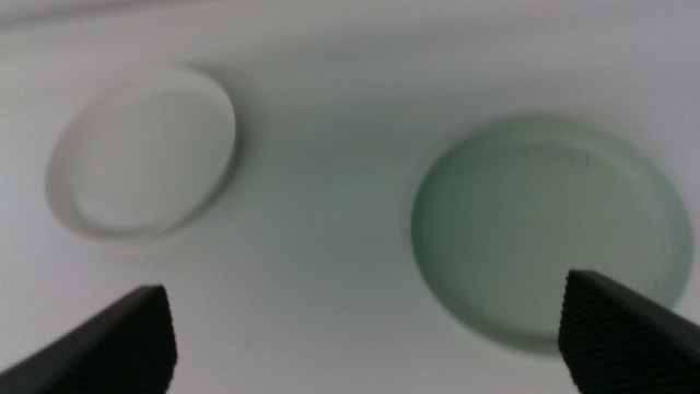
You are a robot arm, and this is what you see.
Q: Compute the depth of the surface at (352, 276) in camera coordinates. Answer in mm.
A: 381 millimeters
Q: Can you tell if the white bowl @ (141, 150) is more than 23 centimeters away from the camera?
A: Yes
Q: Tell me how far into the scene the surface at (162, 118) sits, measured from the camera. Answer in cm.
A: 48.8 centimeters
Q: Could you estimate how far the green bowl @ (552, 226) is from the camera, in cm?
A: 37.1 centimeters
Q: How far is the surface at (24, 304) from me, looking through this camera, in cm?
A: 42.1 centimeters
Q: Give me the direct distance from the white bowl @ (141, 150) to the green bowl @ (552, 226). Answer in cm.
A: 37.0 centimeters
